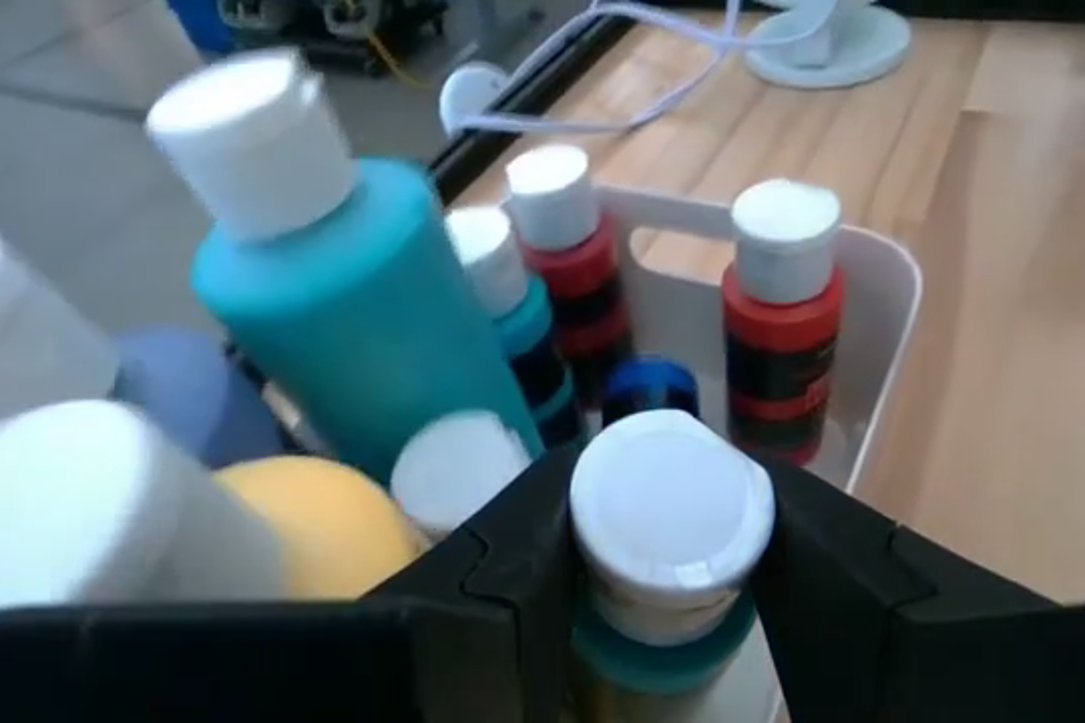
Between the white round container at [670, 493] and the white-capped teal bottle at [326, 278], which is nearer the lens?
The white round container

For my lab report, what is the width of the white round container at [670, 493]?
1.0 inches

